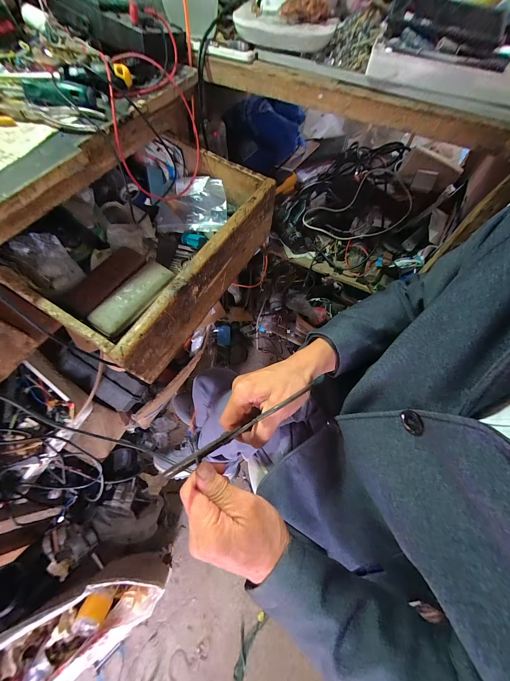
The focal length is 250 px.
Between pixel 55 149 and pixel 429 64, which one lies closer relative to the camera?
pixel 55 149

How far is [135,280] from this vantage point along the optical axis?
421 mm

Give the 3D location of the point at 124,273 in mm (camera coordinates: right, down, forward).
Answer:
(-222, -113, 426)

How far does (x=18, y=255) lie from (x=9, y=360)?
16.5 cm

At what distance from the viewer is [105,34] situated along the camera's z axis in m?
0.387

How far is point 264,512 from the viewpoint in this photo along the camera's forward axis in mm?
235

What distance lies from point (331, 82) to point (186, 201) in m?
0.306

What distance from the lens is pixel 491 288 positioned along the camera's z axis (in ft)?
0.596

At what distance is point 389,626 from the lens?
0.226m

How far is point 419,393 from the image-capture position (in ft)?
0.737

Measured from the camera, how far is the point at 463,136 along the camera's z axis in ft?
1.188

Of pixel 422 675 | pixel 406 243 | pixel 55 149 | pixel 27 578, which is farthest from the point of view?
pixel 27 578

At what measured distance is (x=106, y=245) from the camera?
458 millimetres

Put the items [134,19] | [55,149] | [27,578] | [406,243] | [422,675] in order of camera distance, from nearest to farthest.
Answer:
[422,675], [55,149], [134,19], [406,243], [27,578]

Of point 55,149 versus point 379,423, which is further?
point 55,149

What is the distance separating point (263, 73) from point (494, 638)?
0.685 m

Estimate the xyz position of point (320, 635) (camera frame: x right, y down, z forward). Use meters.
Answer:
(0.054, 0.244, 0.208)

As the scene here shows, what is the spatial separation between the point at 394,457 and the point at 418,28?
590mm

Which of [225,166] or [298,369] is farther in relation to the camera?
[225,166]

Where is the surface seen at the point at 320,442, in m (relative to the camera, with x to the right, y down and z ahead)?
(0.096, 0.148, 0.364)

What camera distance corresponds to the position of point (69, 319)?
0.325m

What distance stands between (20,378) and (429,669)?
90.0 centimetres

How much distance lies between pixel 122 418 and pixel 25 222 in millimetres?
580
